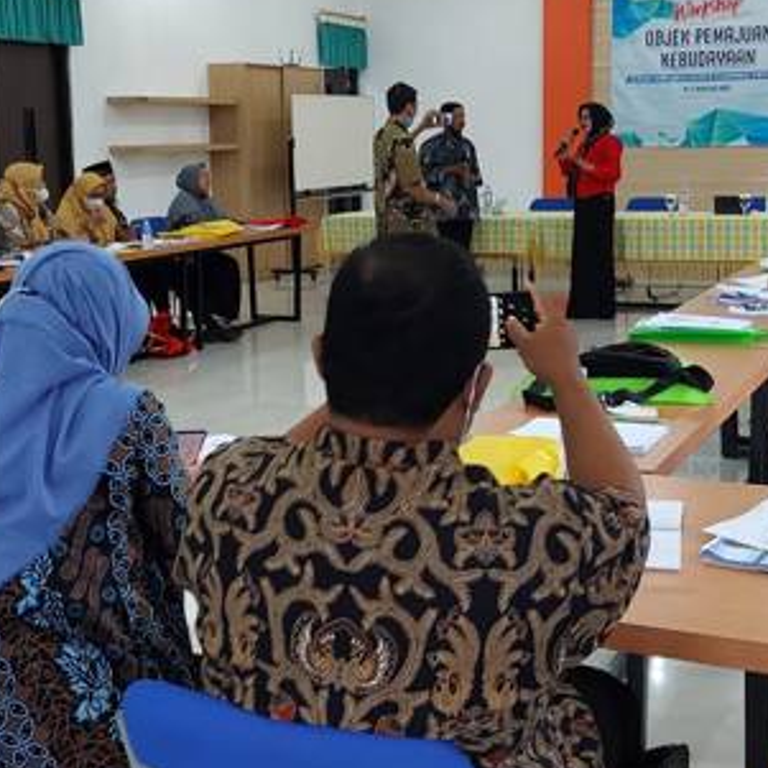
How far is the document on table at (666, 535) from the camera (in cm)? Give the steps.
Edge pixels: (665, 499), (663, 571)
Actual span ≈ 11.5 cm
Span in pixels = √((665 - 663)² + (571 - 499)²) = 72 px
Focal length ≈ 1190 px
Distance from the camera = focal length × actual span / span in pixels = 1190 × 11.5 / 72 = 190.1 cm
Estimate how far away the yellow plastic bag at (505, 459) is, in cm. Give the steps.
Edge pixels: (462, 458), (561, 458)
Actual span ≈ 18.6 cm
Span in pixels = 561 - 462 = 99 px
Distance from the camera = focal length × actual span / span in pixels = 1190 × 18.6 / 99 = 223.6 cm
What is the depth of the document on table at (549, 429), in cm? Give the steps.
Edge pixels: (514, 431), (663, 439)
Actual span ≈ 32.0 cm
Span in pixels = √((663 - 514)² + (439 - 431)²) = 149 px
Distance from the camera = focal length × actual span / span in pixels = 1190 × 32.0 / 149 = 255.6 cm
